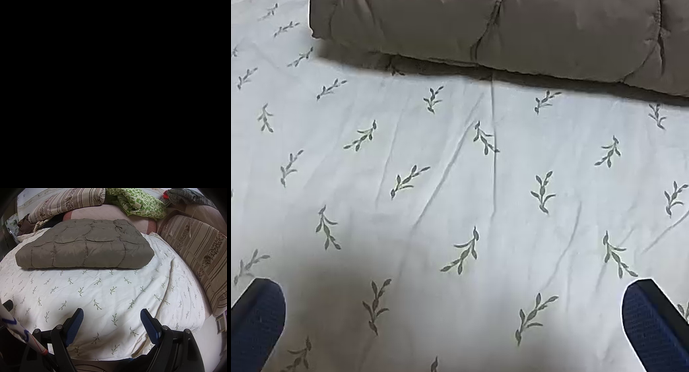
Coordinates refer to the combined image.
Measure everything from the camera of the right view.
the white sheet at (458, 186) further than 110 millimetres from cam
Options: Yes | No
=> Yes
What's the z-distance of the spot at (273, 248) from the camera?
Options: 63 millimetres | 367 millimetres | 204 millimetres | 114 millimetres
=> 204 millimetres
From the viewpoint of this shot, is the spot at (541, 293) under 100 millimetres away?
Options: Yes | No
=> No
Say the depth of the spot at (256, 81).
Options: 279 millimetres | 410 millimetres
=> 279 millimetres
